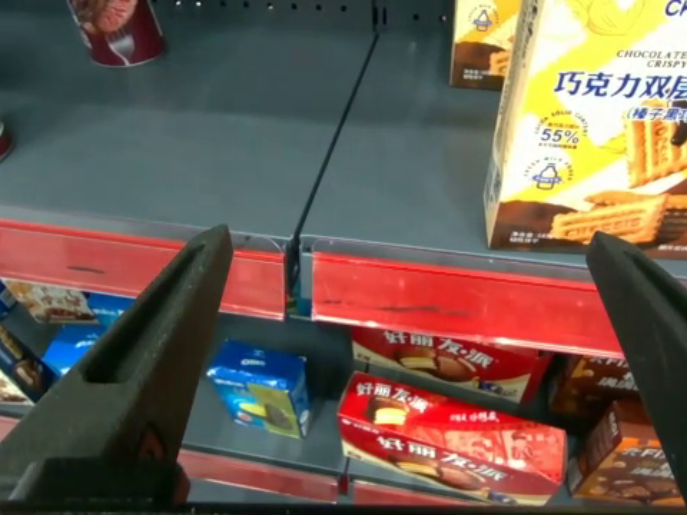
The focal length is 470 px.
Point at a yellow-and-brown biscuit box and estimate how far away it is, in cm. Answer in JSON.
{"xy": [670, 93], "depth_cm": 18.4}
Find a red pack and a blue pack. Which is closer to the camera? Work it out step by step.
Red pack: at (463, 445), depth ≈ 49.6 cm
Blue pack: at (75, 338), depth ≈ 55.0 cm
Depths: 49.6 < 55.0
Closer to the camera: red pack
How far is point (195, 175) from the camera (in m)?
0.306
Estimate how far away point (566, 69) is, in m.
0.180
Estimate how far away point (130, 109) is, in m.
0.358
